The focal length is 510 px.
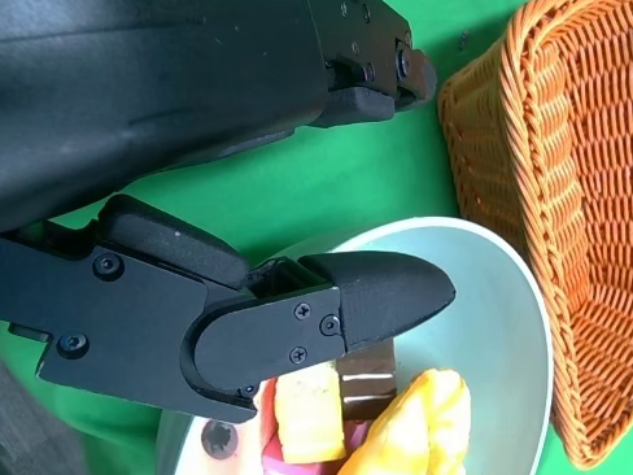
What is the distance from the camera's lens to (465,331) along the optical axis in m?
0.28

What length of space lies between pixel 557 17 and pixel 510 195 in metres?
0.09

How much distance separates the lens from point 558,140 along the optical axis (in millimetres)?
366

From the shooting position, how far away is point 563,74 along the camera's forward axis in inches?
14.11

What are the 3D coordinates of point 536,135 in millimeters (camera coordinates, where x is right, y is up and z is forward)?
(103, 47, 234)

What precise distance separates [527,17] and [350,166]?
11.4 cm

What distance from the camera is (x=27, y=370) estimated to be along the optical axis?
0.22m

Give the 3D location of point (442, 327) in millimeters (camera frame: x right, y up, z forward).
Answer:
(72, -51, 285)

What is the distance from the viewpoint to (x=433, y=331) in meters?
0.29

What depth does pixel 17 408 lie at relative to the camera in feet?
2.72

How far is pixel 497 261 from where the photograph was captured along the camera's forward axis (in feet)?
0.76

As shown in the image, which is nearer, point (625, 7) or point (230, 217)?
point (230, 217)

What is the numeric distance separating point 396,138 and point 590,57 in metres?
0.16

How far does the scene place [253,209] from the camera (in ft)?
0.85

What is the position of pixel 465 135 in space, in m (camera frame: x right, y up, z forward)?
(0.087, 0.059, 0.295)

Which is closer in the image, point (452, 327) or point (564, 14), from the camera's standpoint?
point (564, 14)

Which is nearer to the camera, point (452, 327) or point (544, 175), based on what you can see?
point (544, 175)

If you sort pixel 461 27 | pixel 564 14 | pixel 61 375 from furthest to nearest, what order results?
pixel 461 27 → pixel 564 14 → pixel 61 375

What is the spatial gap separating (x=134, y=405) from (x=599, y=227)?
35.8cm

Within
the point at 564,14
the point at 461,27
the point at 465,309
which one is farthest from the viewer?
the point at 461,27

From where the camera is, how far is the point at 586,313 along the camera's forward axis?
0.41 m

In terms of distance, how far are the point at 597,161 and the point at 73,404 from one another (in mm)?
376
